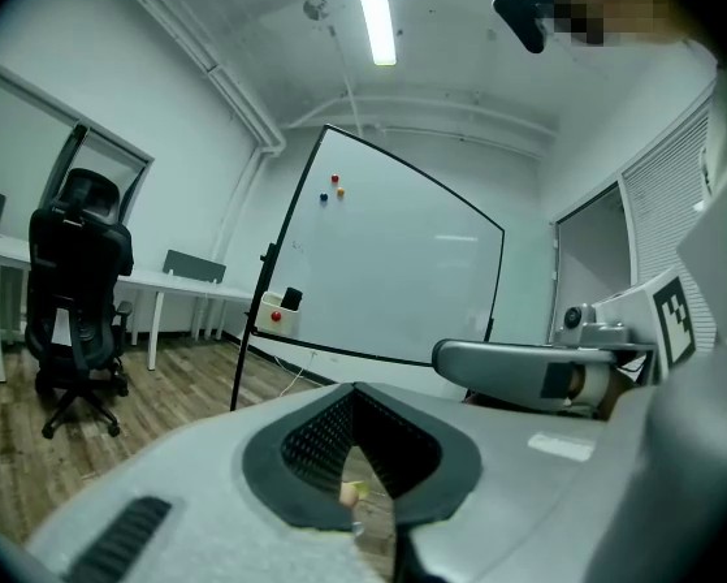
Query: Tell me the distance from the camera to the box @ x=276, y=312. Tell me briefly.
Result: Looks like 0.55 m.
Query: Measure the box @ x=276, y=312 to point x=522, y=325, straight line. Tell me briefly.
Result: About 2.31 m apart.
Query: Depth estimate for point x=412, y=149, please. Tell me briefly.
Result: 2.12 m or so.
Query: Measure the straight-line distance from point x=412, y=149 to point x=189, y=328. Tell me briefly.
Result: Around 3.64 m, point to point.
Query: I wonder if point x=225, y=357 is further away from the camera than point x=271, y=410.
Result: yes
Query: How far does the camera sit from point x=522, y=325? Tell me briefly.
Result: Depth: 1.78 m.
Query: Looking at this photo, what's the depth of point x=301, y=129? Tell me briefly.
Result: Around 2.34 m.
